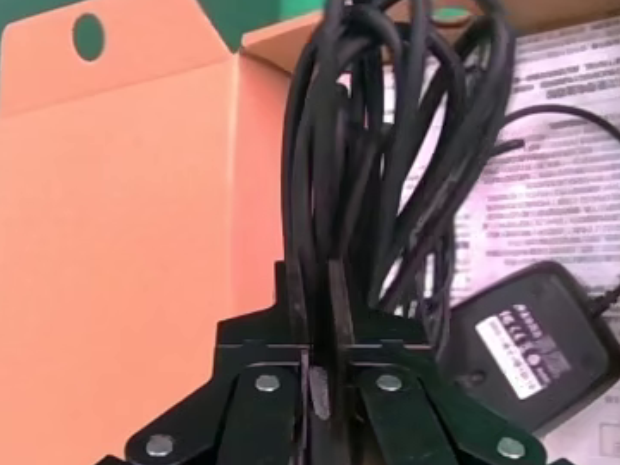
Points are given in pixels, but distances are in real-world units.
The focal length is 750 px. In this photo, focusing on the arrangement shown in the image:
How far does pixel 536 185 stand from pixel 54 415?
0.804 ft

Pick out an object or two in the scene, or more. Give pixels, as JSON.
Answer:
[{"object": "mouse", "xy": [539, 350]}, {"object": "cable", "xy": [384, 109]}]

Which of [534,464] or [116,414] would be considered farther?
[116,414]

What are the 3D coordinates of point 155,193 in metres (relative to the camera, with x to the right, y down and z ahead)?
(-0.067, -0.017, 0.325)

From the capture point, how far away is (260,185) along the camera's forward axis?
0.316 m

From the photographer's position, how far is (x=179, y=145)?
31.9 cm

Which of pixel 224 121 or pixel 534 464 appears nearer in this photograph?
pixel 534 464

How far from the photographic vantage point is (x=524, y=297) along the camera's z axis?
27.1cm

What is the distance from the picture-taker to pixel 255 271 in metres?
0.312

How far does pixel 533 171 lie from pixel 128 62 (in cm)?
18.2

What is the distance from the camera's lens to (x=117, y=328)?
33.3 cm

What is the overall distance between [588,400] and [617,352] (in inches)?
0.76

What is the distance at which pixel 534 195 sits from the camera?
28.9 centimetres

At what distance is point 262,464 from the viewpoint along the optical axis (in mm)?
101

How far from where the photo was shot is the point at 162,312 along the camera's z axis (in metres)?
0.318

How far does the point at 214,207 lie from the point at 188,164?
0.023 m

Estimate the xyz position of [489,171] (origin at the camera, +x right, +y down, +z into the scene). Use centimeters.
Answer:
(7.0, -2.4, 30.0)
